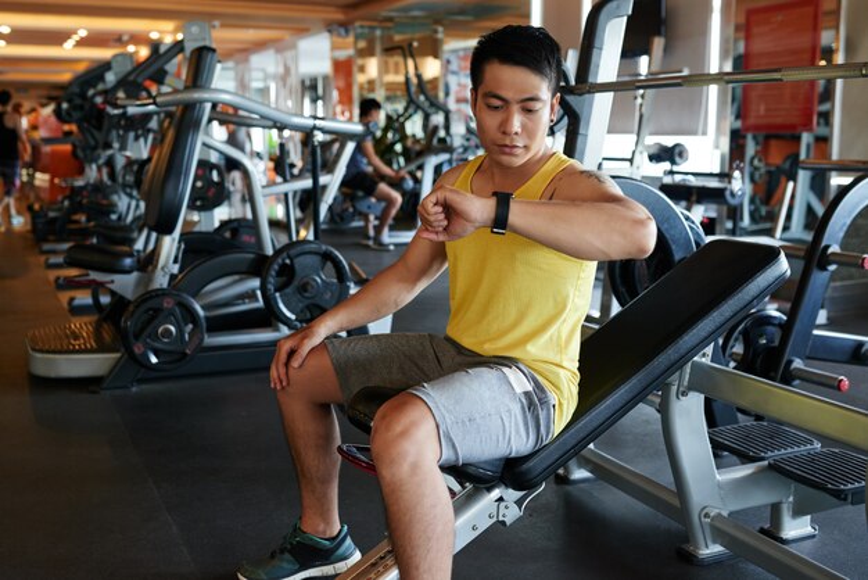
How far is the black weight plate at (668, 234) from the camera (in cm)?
222.3
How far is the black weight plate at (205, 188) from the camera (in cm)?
441.8
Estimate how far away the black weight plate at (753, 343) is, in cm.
262.3
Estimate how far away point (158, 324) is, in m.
3.271
